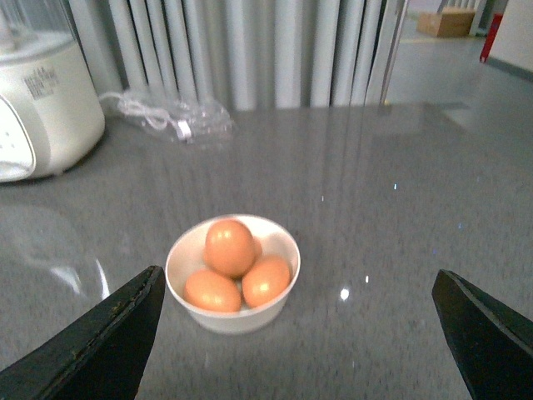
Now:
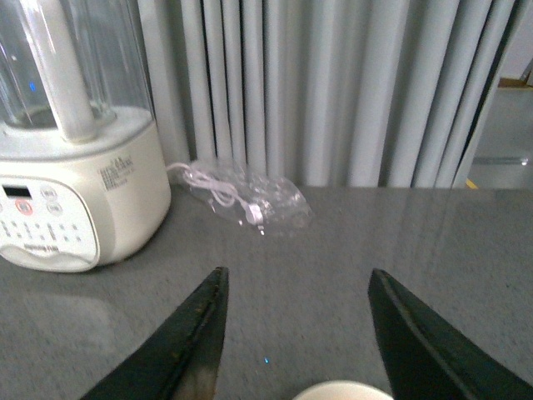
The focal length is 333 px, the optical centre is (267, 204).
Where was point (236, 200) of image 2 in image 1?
[168, 122]
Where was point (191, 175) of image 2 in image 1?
[124, 104]
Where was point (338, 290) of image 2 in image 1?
[253, 179]
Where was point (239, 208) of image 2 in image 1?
[170, 128]
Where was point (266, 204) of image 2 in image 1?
[193, 119]
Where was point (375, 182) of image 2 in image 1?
[297, 103]
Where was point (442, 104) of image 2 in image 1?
[347, 24]
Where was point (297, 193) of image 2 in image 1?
[222, 109]
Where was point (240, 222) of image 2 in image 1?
[172, 140]
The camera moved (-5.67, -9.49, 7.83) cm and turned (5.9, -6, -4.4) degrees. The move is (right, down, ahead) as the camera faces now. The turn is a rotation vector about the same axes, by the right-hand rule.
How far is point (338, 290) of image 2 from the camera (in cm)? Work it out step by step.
Same point in image 1: (253, 179)
Lens distortion: small
With the camera's turn undone = (253, 179) rotated by (-5.9, 6, 4.4) degrees = (289, 214)
Shift in y = 214 - 290 = -76 px
Pixels from centre = 214 - 204 = 10 px
Depth = (focal length · move down - pixels from centre · move ahead) / shift = (333 · (-9.49) - 10 · 7.83) / (-76) = (-3160.17 - 78.3) / (-76) = -3238.47 / (-76) = 42.6 cm
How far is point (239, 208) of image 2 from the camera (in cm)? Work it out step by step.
Same point in image 1: (170, 128)
Lens distortion: small
With the camera's turn undone = (170, 128) rotated by (-5.9, 6, 4.4) degrees = (213, 159)
Shift in y = 159 - 208 = -49 px
Pixels from centre = 159 - 204 = -45 px
Depth = (focal length · move down - pixels from centre · move ahead) / shift = (333 · (-9.49) - (-45) · 7.83) / (-49) = (-3160.17 - (-352.35)) / (-49) = -2807.82 / (-49) = 57.3 cm
